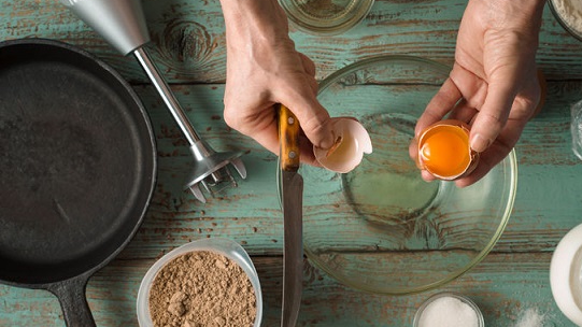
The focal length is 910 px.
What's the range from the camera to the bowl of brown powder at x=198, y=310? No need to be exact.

81cm

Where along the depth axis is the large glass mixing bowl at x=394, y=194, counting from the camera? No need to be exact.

84cm

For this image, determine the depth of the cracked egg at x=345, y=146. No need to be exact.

78cm

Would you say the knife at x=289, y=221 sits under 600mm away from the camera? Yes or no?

no

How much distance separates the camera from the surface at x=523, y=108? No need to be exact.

77cm

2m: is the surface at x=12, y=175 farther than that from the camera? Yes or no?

no

